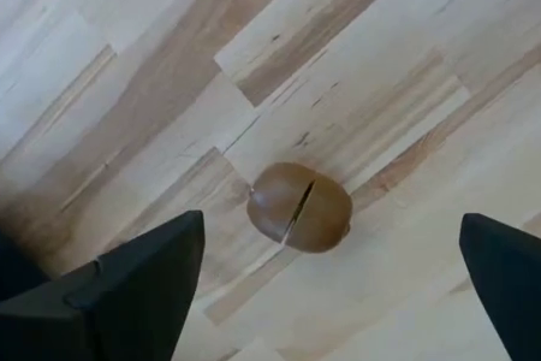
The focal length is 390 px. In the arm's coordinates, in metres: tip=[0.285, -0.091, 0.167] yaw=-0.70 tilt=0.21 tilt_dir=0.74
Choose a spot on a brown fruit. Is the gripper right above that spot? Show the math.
Brown fruit: pixel (298, 205)
Spot straight below the gripper: (304, 158)
Error right in the picture ≈ -0.005 m
Error up in the picture ≈ -0.024 m
Picture right, in the arm's axes = (cos(yaw), sin(yaw)) = (cos(-0.70), sin(-0.70)) = (0.765, -0.644)
Picture up, in the arm's axes = (-sin(yaw), cos(yaw)) = (0.644, 0.765)
Move = error right · picture right + error up · picture up = -0.005 · (0.765, -0.644) + (-0.024) · (0.644, 0.765) = (-0.019, -0.015) m
New position = tip + move = (0.285, -0.091) + (-0.019, -0.015) = (0.266, -0.106) m
Length of the move = √((-0.019)² + (-0.015)²) = 0.024 m
Lined up (within 0.02 m)? 0.024 ≥ 0.02, so no
